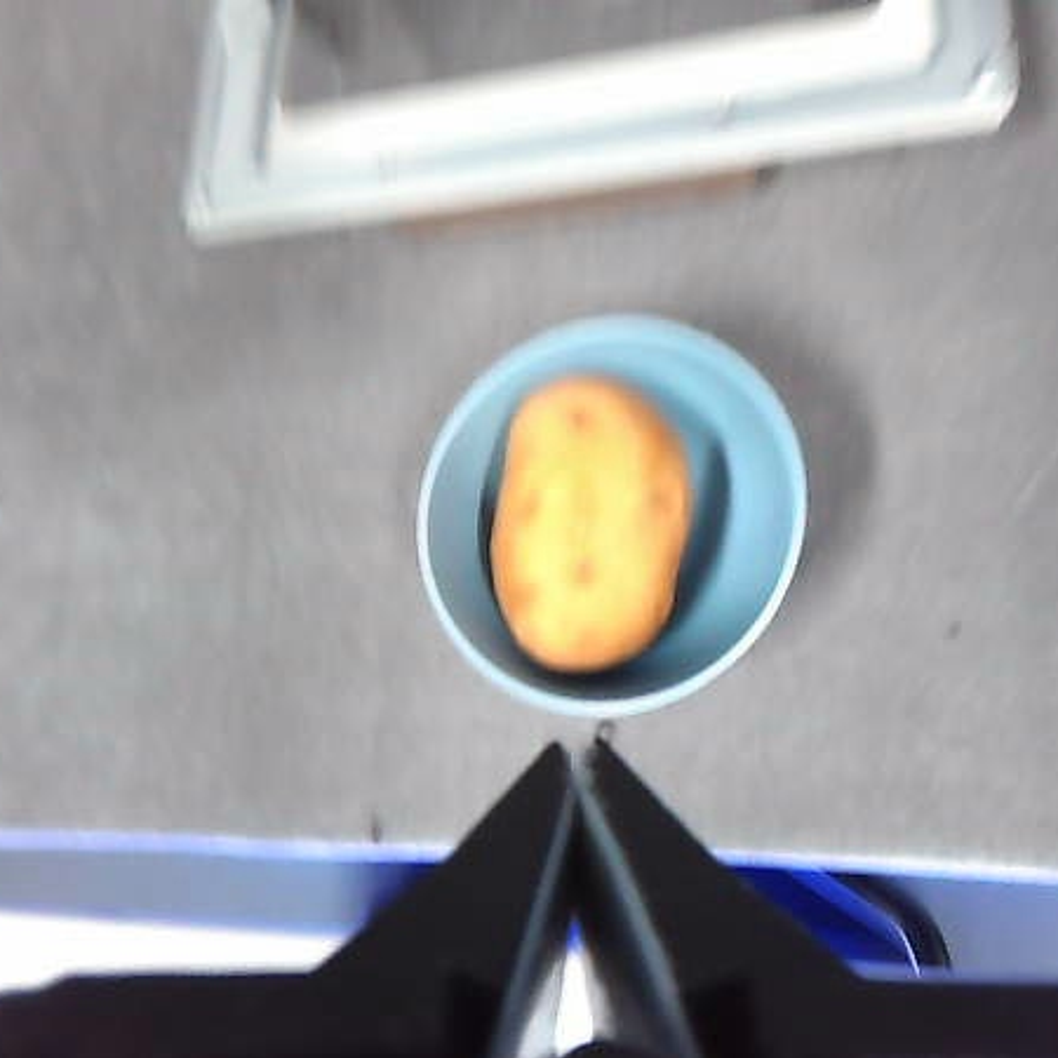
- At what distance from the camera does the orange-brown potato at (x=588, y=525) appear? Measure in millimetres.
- 305 mm
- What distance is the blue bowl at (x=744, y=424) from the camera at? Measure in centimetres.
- 32.8 cm
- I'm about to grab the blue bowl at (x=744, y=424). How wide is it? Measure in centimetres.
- 12.0 cm
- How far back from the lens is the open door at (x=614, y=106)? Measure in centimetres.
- 37.3 cm
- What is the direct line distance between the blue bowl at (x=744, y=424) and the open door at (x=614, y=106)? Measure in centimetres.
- 13.2 cm
